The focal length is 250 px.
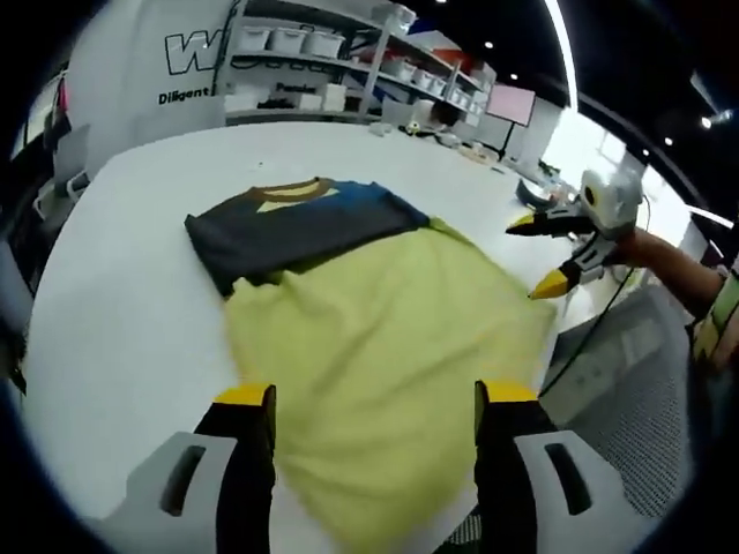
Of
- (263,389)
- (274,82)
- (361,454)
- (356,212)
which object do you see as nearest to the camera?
(263,389)

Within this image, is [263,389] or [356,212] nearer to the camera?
[263,389]

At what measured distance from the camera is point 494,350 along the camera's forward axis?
21.7cm

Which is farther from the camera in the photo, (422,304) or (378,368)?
(422,304)

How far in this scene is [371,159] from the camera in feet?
1.994

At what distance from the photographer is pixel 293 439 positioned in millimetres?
122

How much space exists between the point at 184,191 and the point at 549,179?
413.8 cm

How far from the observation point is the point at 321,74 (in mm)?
2133

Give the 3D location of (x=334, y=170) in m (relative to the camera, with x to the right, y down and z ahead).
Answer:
(-0.085, -0.222, 0.476)

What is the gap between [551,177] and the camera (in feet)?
9.232

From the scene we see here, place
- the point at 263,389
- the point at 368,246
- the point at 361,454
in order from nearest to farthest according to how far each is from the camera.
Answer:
the point at 263,389, the point at 361,454, the point at 368,246

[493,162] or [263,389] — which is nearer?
[263,389]

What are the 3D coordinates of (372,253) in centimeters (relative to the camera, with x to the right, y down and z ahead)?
(-0.3, -2.7, 28.3)

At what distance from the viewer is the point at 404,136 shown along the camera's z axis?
114.6 centimetres

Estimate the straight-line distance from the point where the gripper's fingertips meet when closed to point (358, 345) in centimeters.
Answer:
6.3

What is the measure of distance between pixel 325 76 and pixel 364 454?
3.305 metres

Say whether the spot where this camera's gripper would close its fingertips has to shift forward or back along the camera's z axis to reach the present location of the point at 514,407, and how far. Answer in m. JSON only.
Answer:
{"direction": "back", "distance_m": 0.050}

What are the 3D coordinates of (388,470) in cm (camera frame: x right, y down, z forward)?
(0.9, 12.4, 12.0)

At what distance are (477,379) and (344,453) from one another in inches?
5.04

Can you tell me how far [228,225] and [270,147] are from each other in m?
0.418

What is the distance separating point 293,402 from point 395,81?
10.644ft

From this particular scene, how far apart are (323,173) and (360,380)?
41.0 cm

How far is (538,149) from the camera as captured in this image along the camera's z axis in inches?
156.13

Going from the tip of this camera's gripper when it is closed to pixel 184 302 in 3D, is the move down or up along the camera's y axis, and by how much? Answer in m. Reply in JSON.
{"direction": "up", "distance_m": 0.027}

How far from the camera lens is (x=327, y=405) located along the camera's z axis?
145 millimetres

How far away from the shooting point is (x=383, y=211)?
0.360 meters

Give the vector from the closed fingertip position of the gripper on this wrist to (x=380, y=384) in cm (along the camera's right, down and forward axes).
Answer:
(0.7, 2.9, 4.3)
